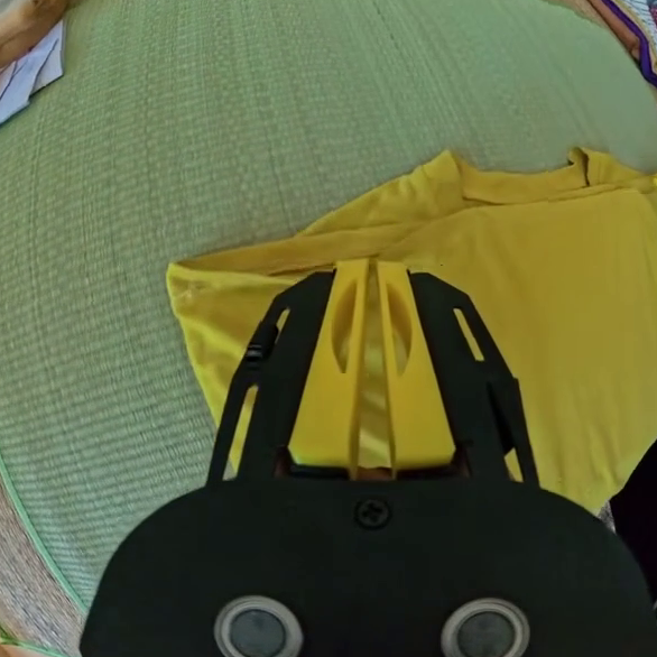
Seen from the camera, the spot at pixel (622, 383) lies at a depth of 27.0 cm.
The spot at pixel (632, 389) is farther from the camera than the spot at pixel (206, 431) by 4.8 cm.
The actual distance between the spot at pixel (632, 389) and the spot at pixel (206, 431) is close to 46.2 cm.
From the viewpoint of this photo, the spot at pixel (600, 191) is 27.4 cm away.
A string stretched from the spot at pixel (422, 1) to the spot at pixel (392, 81) would measure 18.7 cm.
The spot at pixel (392, 81) has a depth from the camera of 24.5 cm.
By my estimate, the spot at pixel (573, 151) is 27.5 cm from the camera.
